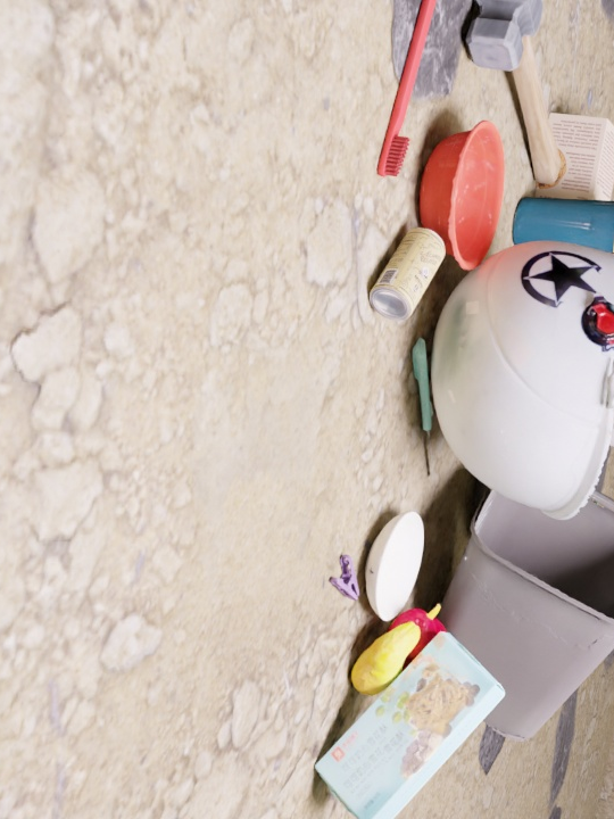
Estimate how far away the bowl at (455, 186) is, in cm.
92.7
